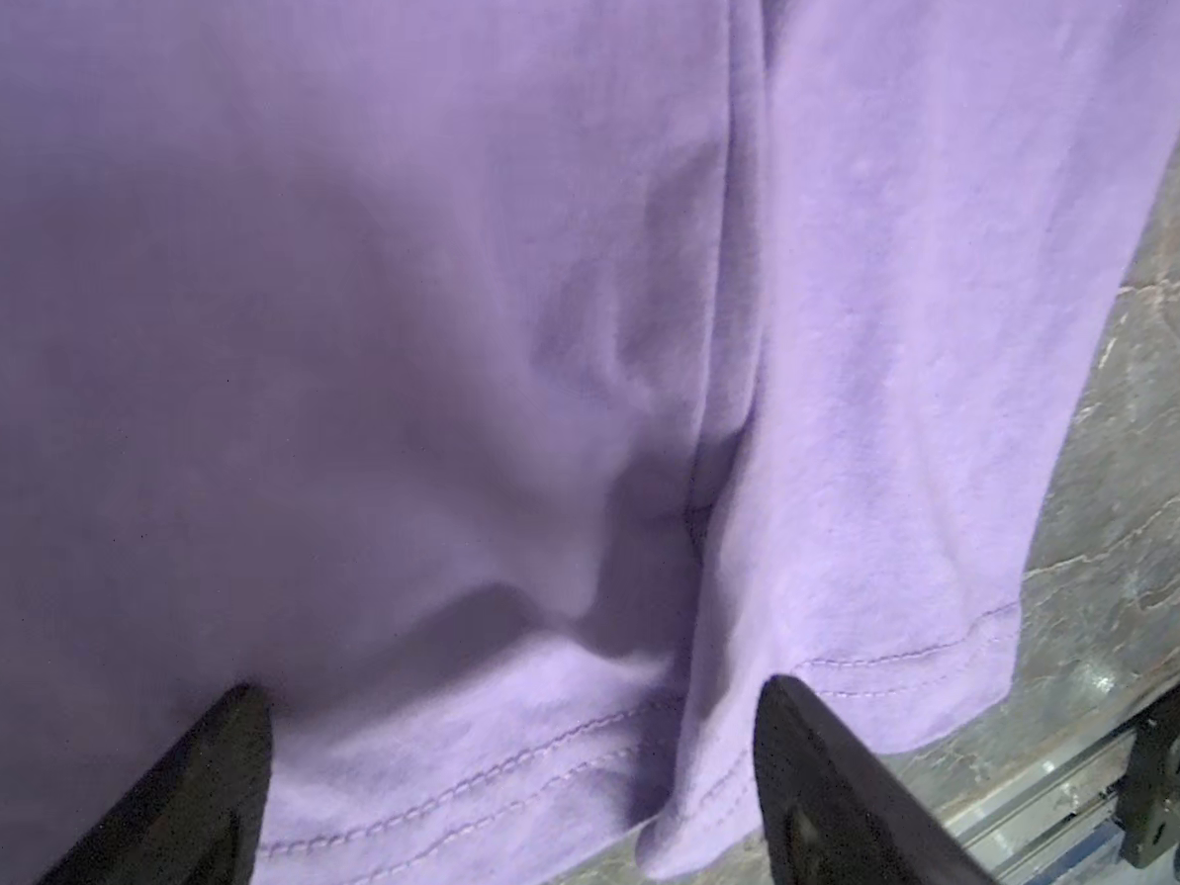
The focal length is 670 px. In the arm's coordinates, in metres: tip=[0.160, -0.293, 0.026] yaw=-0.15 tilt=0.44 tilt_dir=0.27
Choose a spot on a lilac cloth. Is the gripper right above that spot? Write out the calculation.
Lilac cloth: at (354, 200)
Going straight down, the gripper lands at: (484, 684)
Gap right in the image ≈ -0.014 m
Gap up in the image ≈ 0.069 m
Image right, in the arm's axes = (cos(yaw), sin(yaw)) = (cos(-0.15), sin(-0.15)) = (0.989, -0.149)
Image up, in the arm's axes = (-sin(yaw), cos(yaw)) = (0.149, 0.989)
Move = gap right × image right + gap up × image up = -0.014 × (0.989, -0.149) + 0.069 × (0.149, 0.989) = (-0.004, 0.070) m
Target = tip + move = (0.160, -0.293) + (-0.004, 0.070) = (0.156, -0.223) m
Distance to move = √((-0.004)² + 0.070²) = 0.070 m
Lined up (within 0.02 m)? 0.070 ≥ 0.02, so no
